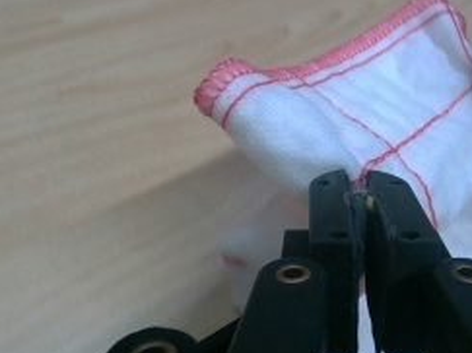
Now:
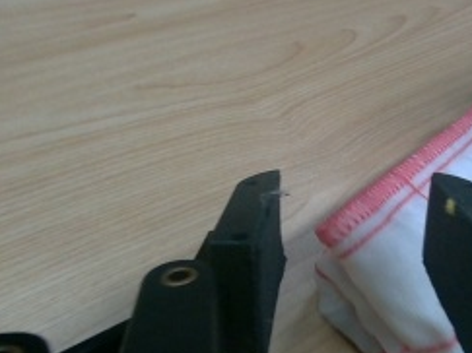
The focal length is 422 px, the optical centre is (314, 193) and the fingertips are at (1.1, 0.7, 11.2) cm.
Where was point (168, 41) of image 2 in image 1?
[94, 44]
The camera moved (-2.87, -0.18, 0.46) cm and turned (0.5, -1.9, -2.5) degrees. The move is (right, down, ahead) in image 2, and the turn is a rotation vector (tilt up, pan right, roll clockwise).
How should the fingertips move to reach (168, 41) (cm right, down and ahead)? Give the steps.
Match in image 1: (94, 44)
Lens distortion: small
With the camera's turn undone = (94, 44) rotated by (-0.5, 1.9, 2.5) degrees = (119, 42)
Parallax in x = 119 − 168 = -49 px
Pixels from centre = 119 − 314 = -195 px
Depth = (focal length × move right − pixels from centre × move ahead) / parallax = (422 × (-2.87) − (-195) × 0.46) / (-49) = (-1211.14 − (-89.7)) / (-49) = -1121.44 / (-49) = 22.9 cm
Right of the camera = (x − centre x) × depth / focal length = (168 − 314) × 22.9 / 422 = -7.9 cm
Down from the camera = (y − centre y) × depth / focal length = (41 − 193) × 22.9 / 422 = -8.2 cm
From the fingertips = (right, down, depth) − fingertips = (-7.9, -8.2, 22.9) − (1.1, 0.7, 11.2) = (-9.0, -8.9, 11.7) cm
Between the fingers? no
